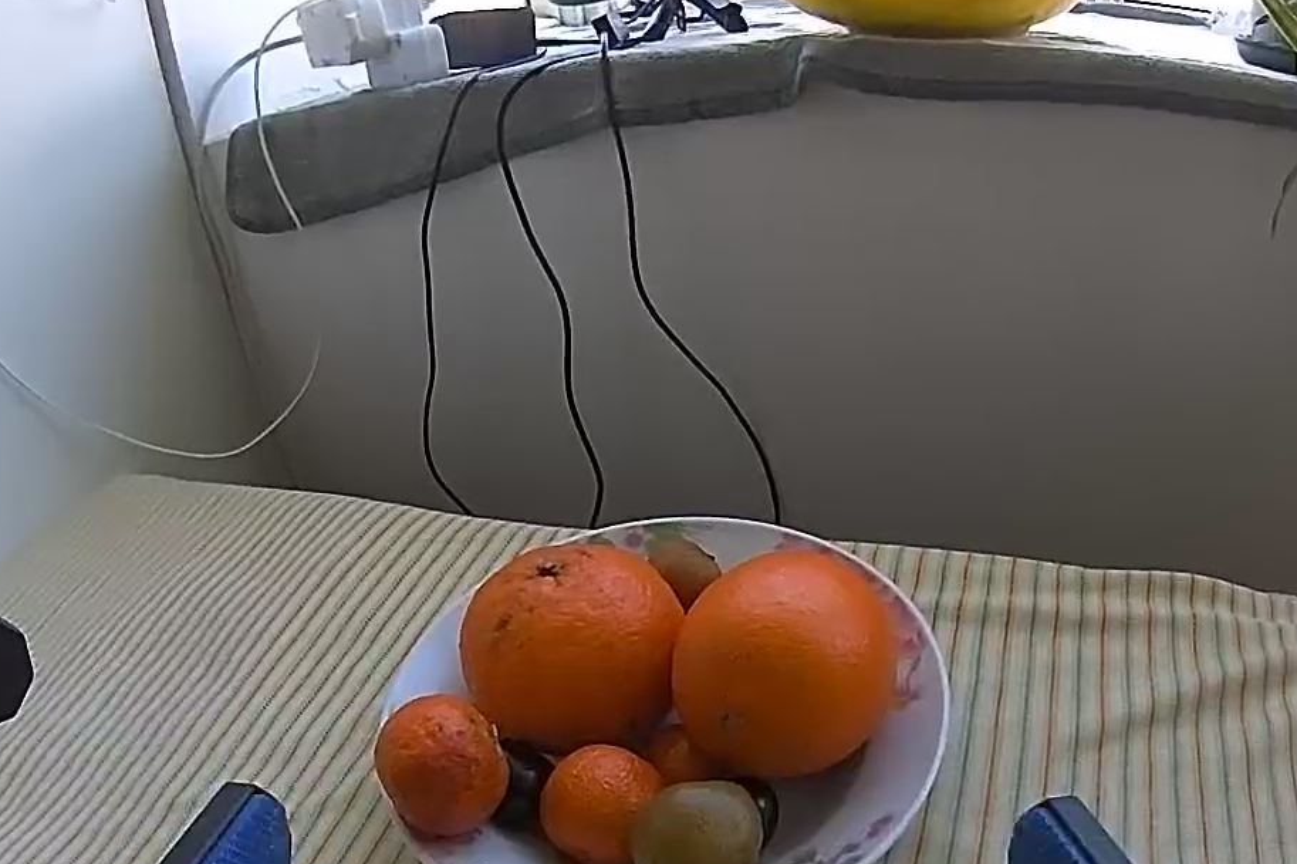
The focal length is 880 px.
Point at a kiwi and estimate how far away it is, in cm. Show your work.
Pixel: (696, 841)
Endpoints: (631, 846), (760, 846)
Apparent size = 760 - 631 = 129 px
Actual size: about 3.2 cm
Distance = focal length * actual size / apparent size = 880 * 3.2 / 129 = 21.8 cm
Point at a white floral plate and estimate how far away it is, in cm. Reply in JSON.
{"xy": [847, 816], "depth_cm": 23.2}
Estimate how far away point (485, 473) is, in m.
0.602
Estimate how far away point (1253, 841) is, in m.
0.213
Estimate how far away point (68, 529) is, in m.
0.484
